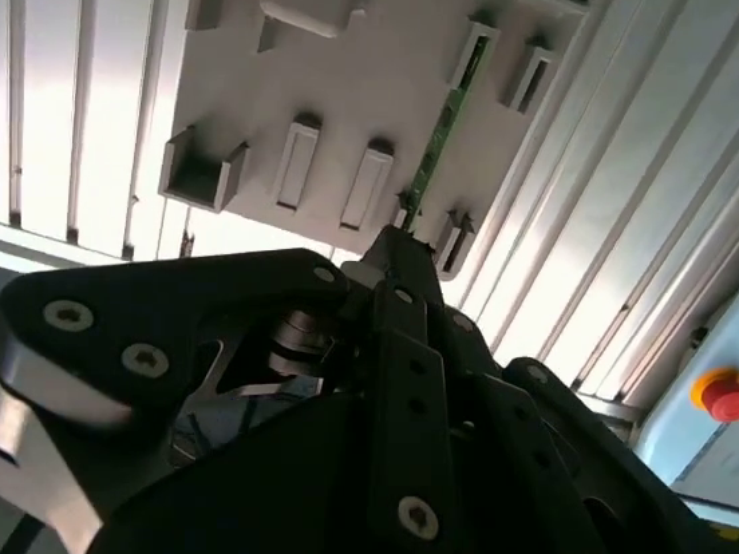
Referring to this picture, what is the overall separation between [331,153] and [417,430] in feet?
0.898

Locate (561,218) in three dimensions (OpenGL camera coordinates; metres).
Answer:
(0.129, 0.039, -0.359)

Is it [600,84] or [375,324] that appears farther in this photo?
[600,84]

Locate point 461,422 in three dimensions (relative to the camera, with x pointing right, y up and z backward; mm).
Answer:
(18, -29, -105)

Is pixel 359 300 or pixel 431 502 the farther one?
pixel 359 300

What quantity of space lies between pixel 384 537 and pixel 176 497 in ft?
0.082

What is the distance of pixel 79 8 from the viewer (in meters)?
0.305

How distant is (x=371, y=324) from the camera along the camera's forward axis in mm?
111

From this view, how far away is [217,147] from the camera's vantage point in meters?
0.334

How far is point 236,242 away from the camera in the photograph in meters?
0.373

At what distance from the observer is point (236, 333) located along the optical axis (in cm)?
9.9

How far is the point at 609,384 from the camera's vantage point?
1.390 feet

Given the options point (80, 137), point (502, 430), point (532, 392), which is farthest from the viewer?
point (80, 137)

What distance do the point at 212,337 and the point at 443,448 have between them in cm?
4.4

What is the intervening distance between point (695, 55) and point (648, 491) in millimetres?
305

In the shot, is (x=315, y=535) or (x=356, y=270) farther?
(x=356, y=270)

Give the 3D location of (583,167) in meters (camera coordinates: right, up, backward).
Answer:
(0.137, 0.070, -0.342)

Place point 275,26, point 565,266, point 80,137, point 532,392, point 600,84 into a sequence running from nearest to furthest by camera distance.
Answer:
point 532,392 → point 275,26 → point 600,84 → point 80,137 → point 565,266

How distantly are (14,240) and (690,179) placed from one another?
46.4 centimetres

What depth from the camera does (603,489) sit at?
0.102 meters

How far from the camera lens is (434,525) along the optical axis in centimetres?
6.6

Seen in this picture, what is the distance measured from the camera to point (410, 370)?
0.310 feet

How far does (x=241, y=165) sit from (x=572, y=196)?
21.5 cm
